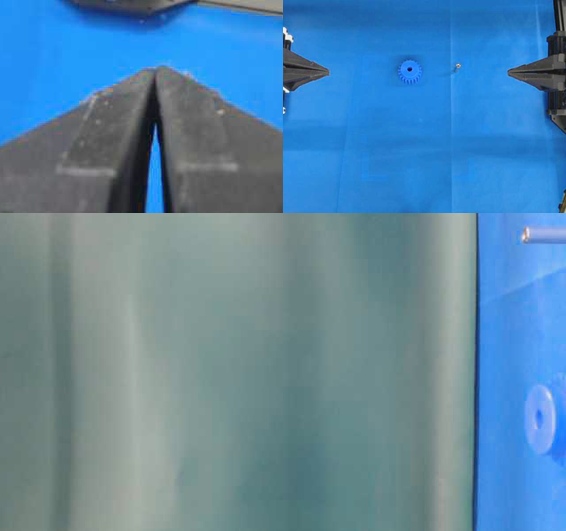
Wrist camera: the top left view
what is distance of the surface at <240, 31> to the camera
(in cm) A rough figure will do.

81 cm from the camera.

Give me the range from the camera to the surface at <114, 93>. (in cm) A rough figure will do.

Maybe 13 cm.

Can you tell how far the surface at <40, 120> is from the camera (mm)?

That's 610 mm.

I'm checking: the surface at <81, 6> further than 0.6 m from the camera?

Yes.

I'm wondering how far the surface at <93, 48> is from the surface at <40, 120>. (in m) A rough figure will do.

0.14 m or so.

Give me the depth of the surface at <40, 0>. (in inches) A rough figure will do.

The camera is 31 in from the surface at <40, 0>.

